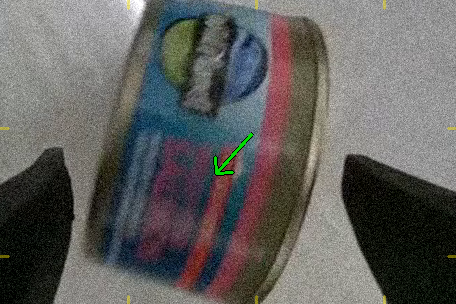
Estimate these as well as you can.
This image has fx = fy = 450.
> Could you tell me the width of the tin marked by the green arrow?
1.7 inches
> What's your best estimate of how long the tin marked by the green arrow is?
2.5 inches
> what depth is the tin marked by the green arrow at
3.5 inches
